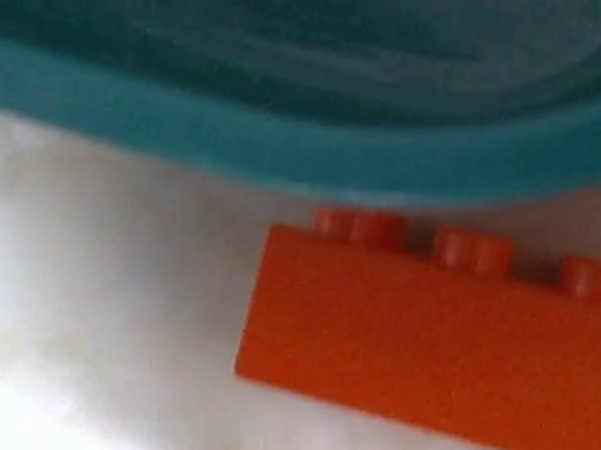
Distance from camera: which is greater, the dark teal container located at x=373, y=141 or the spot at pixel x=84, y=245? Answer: The spot at pixel x=84, y=245
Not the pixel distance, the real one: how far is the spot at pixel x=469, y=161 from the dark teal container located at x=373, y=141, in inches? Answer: 0.3 inches
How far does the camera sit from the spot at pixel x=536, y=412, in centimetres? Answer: 8.8 centimetres
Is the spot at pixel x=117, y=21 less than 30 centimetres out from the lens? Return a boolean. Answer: True
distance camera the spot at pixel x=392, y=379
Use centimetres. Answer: 9.3 centimetres
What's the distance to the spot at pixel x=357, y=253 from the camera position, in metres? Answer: 0.095 metres
